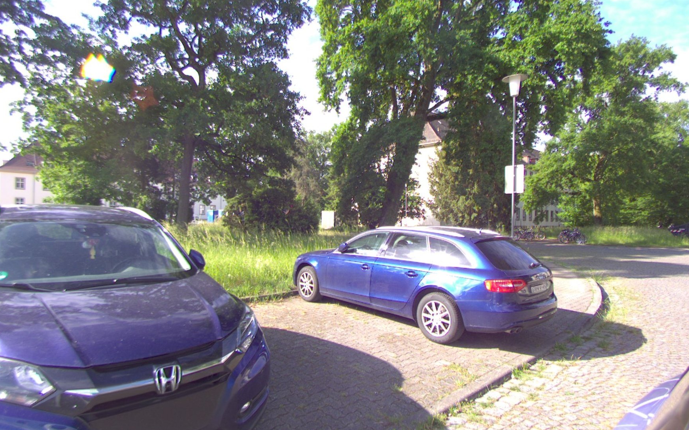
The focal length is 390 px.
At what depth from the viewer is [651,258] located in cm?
1789

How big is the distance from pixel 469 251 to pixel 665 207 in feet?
218

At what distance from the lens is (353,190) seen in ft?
73.5

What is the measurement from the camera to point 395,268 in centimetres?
570

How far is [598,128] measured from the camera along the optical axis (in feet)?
151

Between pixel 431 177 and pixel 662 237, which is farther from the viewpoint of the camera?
pixel 431 177

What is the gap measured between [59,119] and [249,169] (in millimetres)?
27742

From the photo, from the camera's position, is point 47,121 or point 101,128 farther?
point 47,121

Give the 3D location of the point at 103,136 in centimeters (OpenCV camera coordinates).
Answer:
(-1058, -332, 1680)

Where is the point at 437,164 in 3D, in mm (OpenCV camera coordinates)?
(10543, -5538, 45335)

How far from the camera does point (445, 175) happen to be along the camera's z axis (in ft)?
132

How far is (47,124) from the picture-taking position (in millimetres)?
42080

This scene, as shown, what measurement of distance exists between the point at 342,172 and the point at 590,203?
1703 inches

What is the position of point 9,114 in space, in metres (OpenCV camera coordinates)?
(-35.42, -10.20, 39.97)

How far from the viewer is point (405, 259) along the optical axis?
564 cm

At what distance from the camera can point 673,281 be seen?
35.4ft

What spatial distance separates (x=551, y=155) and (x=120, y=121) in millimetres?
48661

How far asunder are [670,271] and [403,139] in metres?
11.5

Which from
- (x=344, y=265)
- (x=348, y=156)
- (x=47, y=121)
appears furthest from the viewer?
(x=47, y=121)

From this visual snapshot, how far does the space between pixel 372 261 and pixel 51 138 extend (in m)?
46.1

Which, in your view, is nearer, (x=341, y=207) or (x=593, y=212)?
(x=341, y=207)

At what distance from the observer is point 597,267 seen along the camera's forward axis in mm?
14067

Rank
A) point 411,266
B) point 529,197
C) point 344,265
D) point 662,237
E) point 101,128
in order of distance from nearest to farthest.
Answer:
1. point 411,266
2. point 344,265
3. point 101,128
4. point 662,237
5. point 529,197
